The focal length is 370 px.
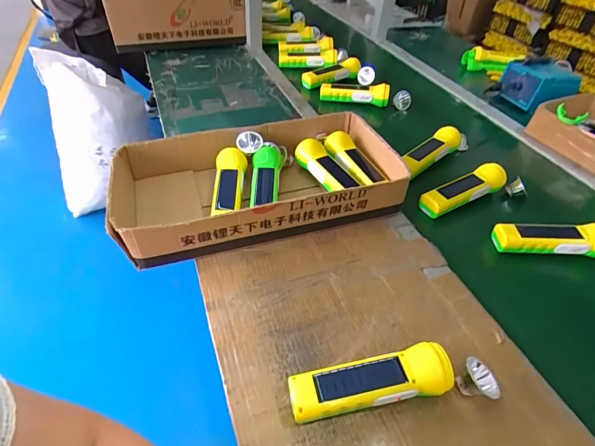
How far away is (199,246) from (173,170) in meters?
0.199

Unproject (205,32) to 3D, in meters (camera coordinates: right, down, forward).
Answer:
(-0.265, -0.549, 1.060)

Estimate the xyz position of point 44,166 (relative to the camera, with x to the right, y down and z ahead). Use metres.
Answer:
(-1.070, -0.239, 1.559)

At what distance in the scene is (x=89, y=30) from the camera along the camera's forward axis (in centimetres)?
145.3

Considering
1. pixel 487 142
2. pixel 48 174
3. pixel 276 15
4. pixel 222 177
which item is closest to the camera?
pixel 222 177

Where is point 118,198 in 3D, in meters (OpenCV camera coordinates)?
(-0.289, -0.039, 0.595)

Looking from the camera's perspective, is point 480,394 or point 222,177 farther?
point 222,177

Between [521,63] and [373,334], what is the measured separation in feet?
2.738

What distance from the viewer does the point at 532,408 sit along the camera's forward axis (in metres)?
0.391

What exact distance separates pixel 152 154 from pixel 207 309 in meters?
0.286

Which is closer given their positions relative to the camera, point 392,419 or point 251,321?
point 392,419

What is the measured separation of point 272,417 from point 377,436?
106 mm

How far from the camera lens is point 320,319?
0.459 m

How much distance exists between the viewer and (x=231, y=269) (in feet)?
1.683

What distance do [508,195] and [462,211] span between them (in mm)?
82

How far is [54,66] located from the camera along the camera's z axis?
136.0 centimetres

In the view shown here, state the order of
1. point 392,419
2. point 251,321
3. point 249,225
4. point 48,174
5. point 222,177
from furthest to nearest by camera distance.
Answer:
point 48,174, point 222,177, point 249,225, point 251,321, point 392,419

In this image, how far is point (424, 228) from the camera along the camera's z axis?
2.173 ft

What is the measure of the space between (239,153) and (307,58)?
0.536 metres

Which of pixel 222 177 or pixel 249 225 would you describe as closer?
pixel 249 225

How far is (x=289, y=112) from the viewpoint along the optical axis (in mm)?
848

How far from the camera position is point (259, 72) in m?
1.011

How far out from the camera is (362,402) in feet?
1.177
